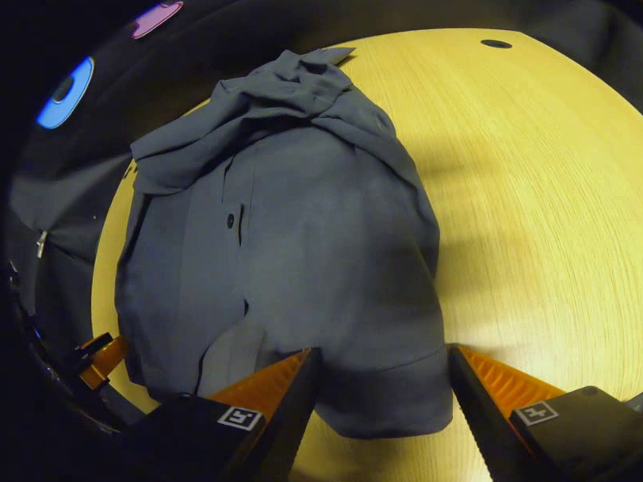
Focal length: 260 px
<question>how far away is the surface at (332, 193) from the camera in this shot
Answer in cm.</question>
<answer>19.8cm</answer>
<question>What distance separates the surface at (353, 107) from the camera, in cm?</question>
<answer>19.7cm</answer>
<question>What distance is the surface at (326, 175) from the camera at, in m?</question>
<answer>0.211m</answer>
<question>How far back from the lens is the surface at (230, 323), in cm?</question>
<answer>19.3cm</answer>
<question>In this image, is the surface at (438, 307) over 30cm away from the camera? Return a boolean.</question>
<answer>false</answer>
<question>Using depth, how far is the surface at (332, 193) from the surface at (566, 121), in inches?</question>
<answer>9.7in</answer>
